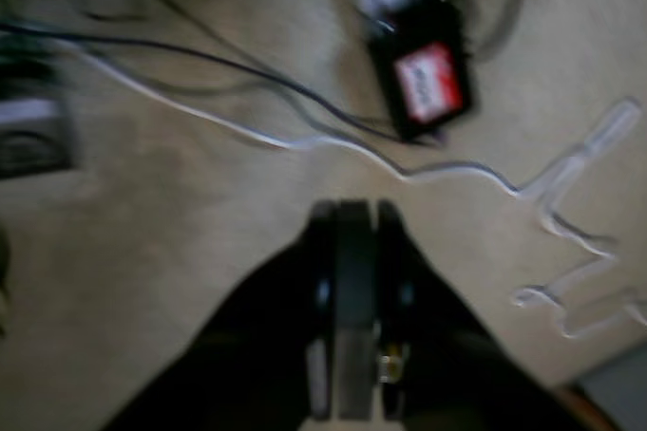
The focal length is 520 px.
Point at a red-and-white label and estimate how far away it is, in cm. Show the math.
Pixel: (429, 84)
Opposite edges: (419, 48), (439, 117)
Apparent size = sqrt((439 - 419)**2 + (117 - 48)**2) = 72 px
True size ~ 8.2 cm
Distance = focal length * true size / apparent size = 520 * 8.2 / 72 = 59.2 cm
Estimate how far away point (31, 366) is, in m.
0.74
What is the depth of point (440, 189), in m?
0.75
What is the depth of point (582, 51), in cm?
68.5
